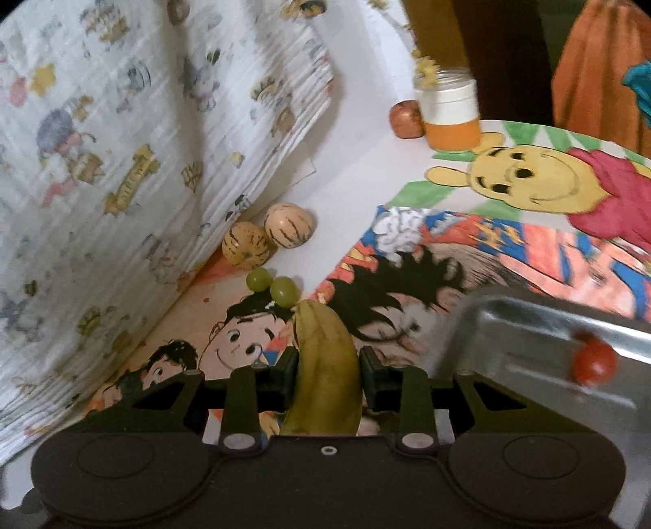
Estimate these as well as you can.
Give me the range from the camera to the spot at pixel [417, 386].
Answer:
Depth: 8.3 centimetres.
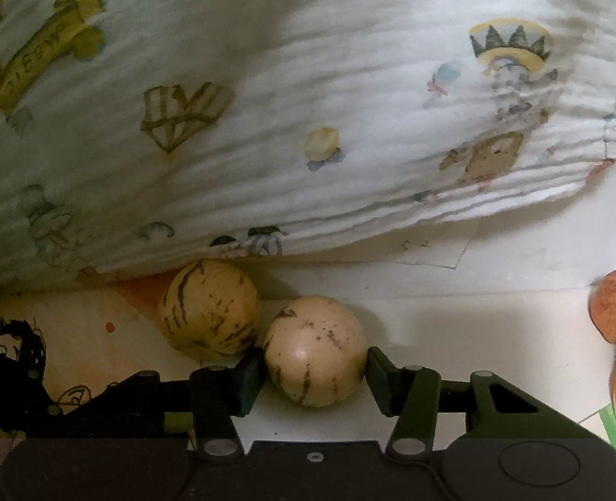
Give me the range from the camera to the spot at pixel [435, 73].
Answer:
Depth: 9.0 centimetres.
